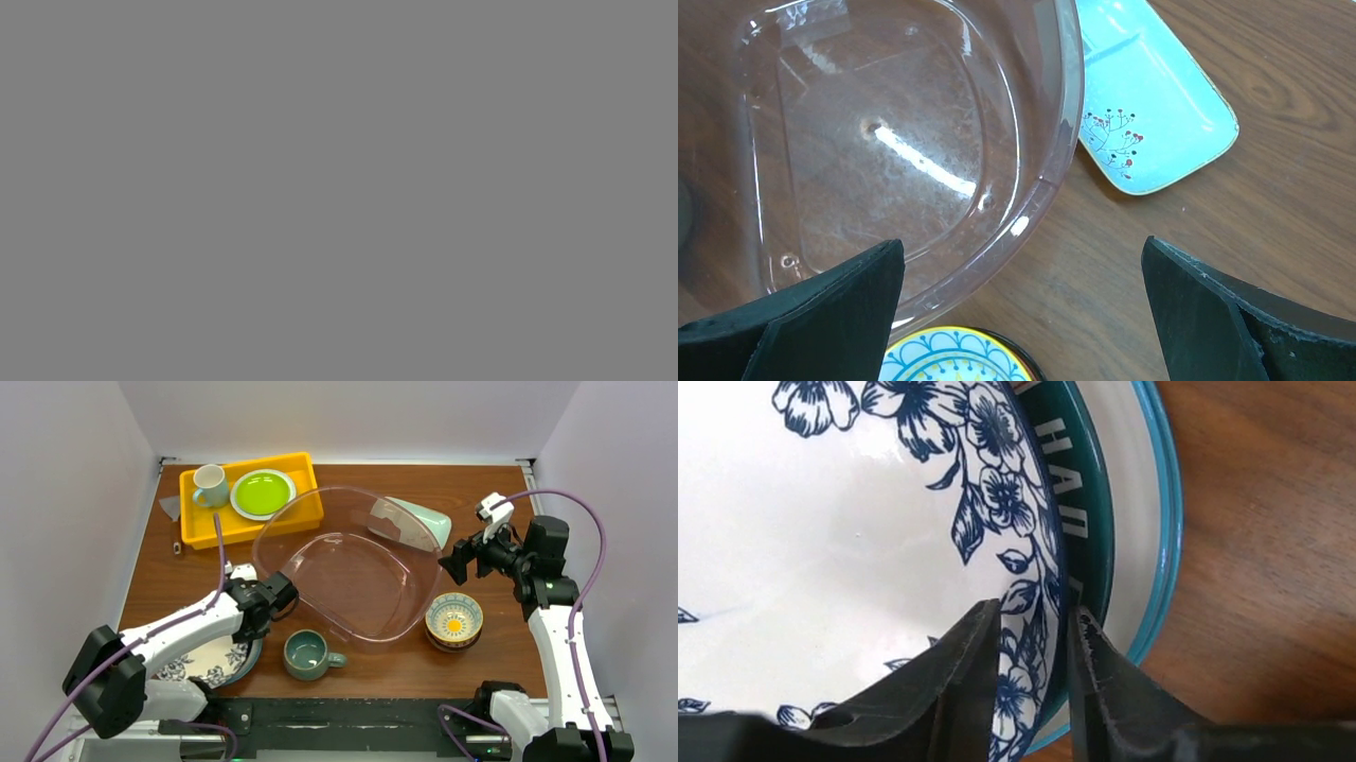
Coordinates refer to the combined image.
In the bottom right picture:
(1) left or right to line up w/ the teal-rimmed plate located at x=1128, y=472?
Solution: I'm going with right.
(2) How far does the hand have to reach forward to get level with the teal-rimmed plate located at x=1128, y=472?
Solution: 3.1 cm along the approach axis.
